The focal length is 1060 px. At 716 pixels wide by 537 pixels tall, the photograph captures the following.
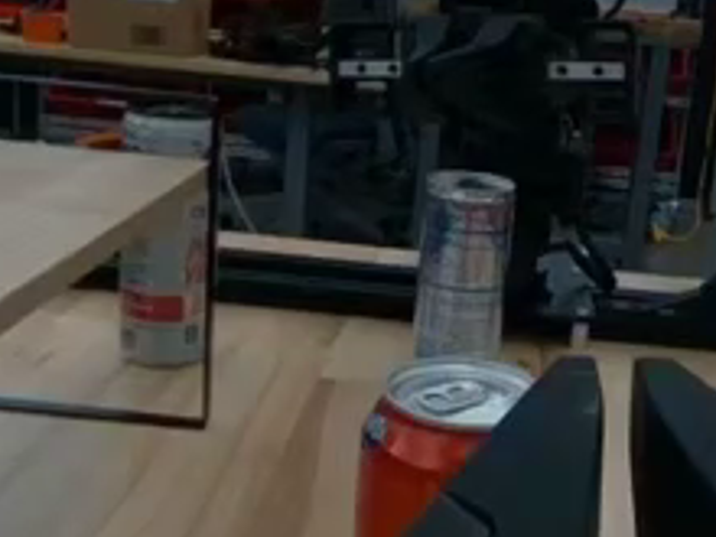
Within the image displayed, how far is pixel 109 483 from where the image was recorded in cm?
53.8

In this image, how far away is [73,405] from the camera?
0.622 m

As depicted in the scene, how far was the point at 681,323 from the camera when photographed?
75.7 cm

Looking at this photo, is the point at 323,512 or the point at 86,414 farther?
the point at 86,414

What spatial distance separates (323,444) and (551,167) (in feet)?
0.868

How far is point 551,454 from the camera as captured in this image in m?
0.080

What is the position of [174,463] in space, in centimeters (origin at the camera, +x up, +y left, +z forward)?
(-9.8, 9.0, 55.9)

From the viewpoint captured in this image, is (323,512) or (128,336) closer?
(323,512)

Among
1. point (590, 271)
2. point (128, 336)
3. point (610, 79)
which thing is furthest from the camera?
point (590, 271)

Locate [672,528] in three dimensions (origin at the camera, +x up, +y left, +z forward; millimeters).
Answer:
(-22, -26, 85)

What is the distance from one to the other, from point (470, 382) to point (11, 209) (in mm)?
201

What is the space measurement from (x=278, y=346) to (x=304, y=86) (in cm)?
226.3

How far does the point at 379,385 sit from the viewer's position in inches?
26.24

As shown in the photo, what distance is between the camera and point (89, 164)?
0.537m

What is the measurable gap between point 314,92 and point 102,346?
241.1cm

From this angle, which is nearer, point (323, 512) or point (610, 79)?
point (323, 512)

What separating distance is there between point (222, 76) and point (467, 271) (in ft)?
7.801

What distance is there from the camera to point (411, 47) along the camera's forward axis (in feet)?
2.043

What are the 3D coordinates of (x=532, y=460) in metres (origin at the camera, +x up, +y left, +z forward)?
(-0.014, -0.013, 0.079)

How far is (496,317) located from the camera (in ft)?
2.048

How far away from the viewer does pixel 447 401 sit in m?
0.343

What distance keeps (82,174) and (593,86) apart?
277mm

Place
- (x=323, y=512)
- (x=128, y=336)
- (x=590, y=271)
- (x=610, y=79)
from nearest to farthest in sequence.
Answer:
1. (x=323, y=512)
2. (x=610, y=79)
3. (x=128, y=336)
4. (x=590, y=271)
